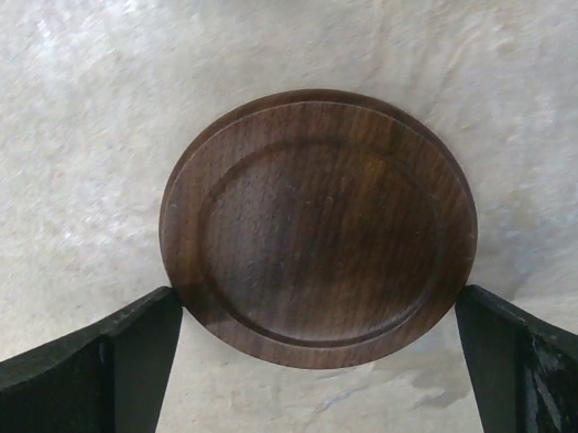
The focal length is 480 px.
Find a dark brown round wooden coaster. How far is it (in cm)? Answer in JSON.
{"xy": [319, 215], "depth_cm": 13.0}
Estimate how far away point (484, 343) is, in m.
0.126
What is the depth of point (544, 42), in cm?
11.4
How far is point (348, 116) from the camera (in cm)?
11.8
